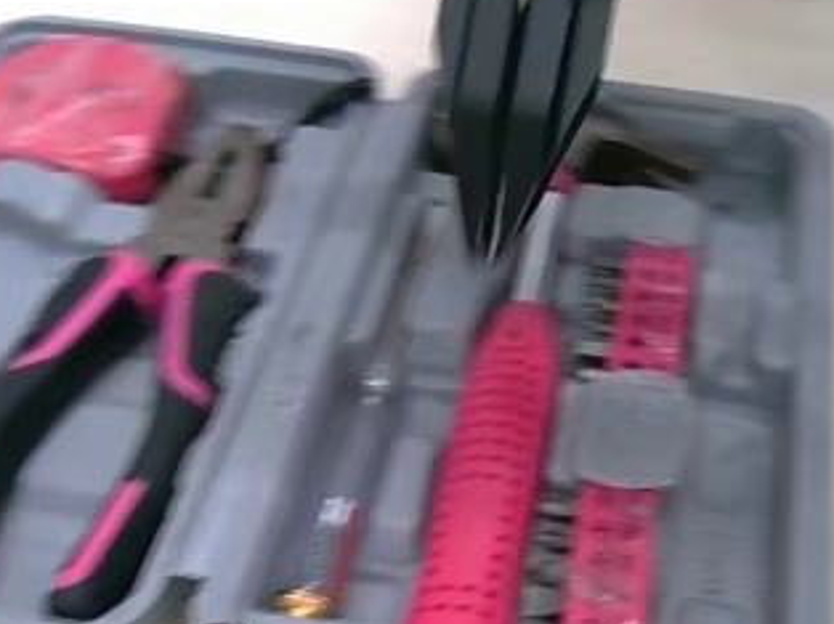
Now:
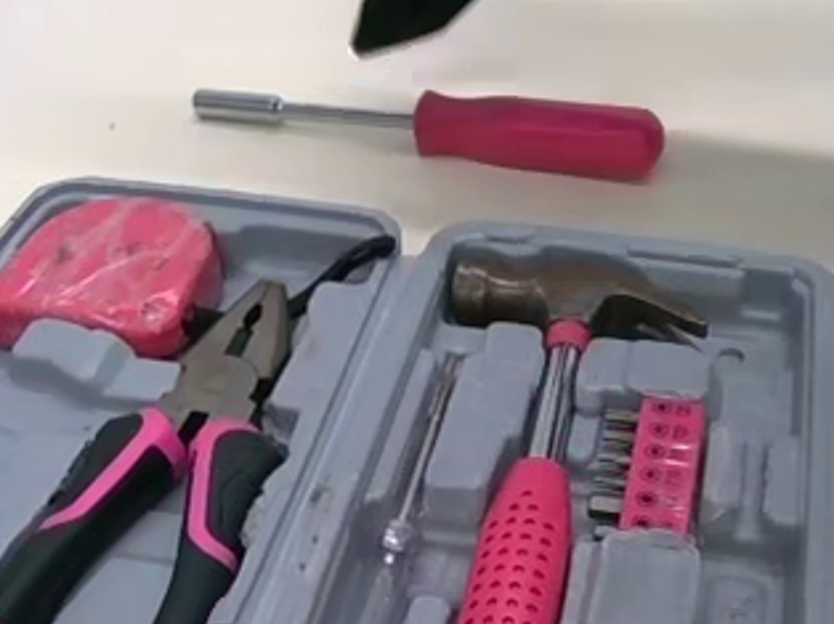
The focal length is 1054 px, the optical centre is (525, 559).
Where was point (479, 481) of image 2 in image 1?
[464, 326]
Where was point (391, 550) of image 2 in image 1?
[373, 392]
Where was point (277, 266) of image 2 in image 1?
[248, 110]
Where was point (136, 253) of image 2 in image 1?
[100, 94]
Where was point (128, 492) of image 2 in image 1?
[99, 336]
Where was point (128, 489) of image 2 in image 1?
[99, 334]
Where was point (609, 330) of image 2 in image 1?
[596, 177]
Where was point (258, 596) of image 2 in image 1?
[236, 434]
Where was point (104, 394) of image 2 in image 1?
[70, 238]
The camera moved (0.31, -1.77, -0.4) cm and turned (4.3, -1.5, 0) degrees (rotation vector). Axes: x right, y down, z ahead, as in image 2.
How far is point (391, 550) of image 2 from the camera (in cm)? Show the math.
In image 1: (373, 392)
Lens distortion: small
Corrected for the turn = (373, 392) rotated by (-4.3, 1.5, 0) degrees = (402, 473)
Disparity in y = 473 − 550 = -77 px
Pixels from centre = 473 − 559 = -86 px
Depth = (focal length × move down − pixels from centre × move ahead) ÷ disparity = (1054 × (-1.77) − (-86) × (-0.4)) ÷ (-77) = (-1865.58 − 34.4) ÷ (-77) = -1899.98 ÷ (-77) = 24.7 cm
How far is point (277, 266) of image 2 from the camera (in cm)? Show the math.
In image 1: (248, 110)
Lens distortion: small
Corrected for the turn = (248, 110) rotated by (-4.3, 1.5, 0) degrees = (285, 203)
Disparity in y = 203 − 266 = -63 px
Pixels from centre = 203 − 559 = -356 px
Depth = (focal length × move down − pixels from centre × move ahead) ÷ disparity = (1054 × (-1.77) − (-356) × (-0.4)) ÷ (-63) = (-1865.58 − 142.4) ÷ (-63) = -2007.98 ÷ (-63) = 31.9 cm
